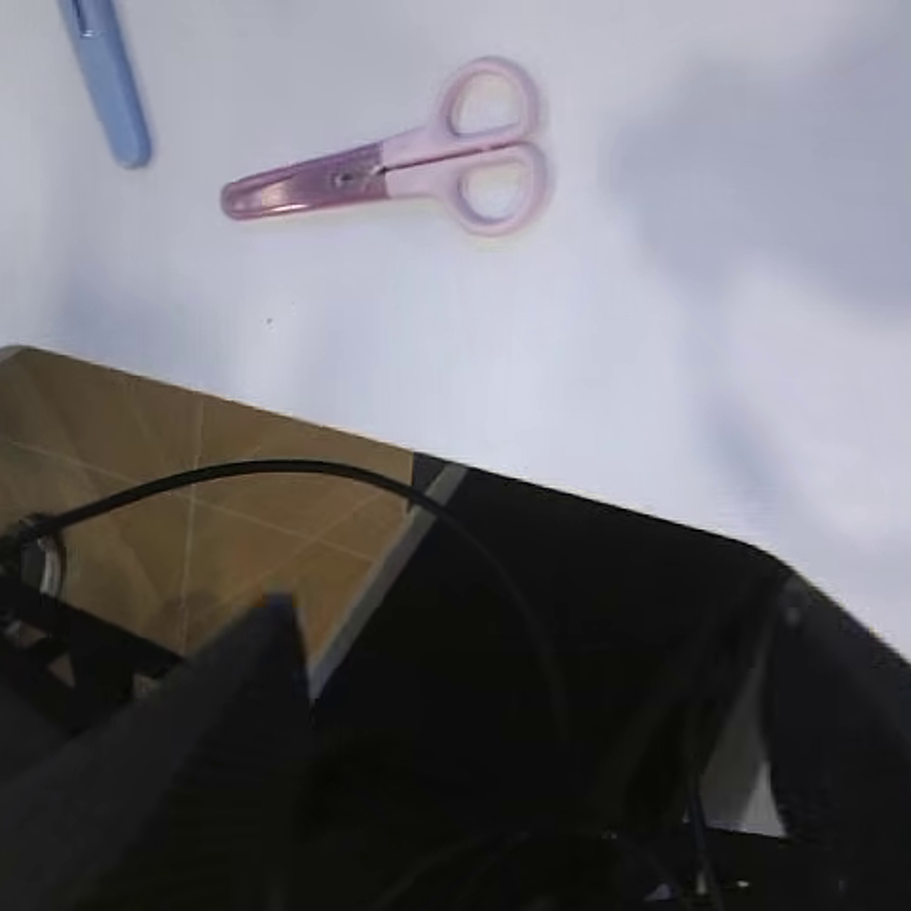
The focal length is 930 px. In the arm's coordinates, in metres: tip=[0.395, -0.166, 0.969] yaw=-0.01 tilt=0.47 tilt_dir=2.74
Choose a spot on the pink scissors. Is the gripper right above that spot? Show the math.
Pink scissors: pixel (391, 167)
Spot straight below the gripper: (769, 369)
Gap right in the image ≈ -0.129 m
Gap up in the image ≈ 0.058 m
Image right, in the arm's axes = (cos(yaw), sin(yaw)) = (cos(-0.01), sin(-0.01)) = (1.000, -0.010)
Image up, in the arm's axes = (-sin(yaw), cos(yaw)) = (0.010, 1.000)
Move = gap right × image right + gap up × image up = -0.129 × (1.000, -0.010) + 0.058 × (0.010, 1.000) = (-0.128, 0.059) m
Goal = tip + move = (0.395, -0.166) + (-0.128, 0.059) = (0.267, -0.107) m
Length of the move = √((-0.128)² + 0.059²) = 0.141 m
Lined up (within 0.02 m)? 0.141 ≥ 0.02, so no
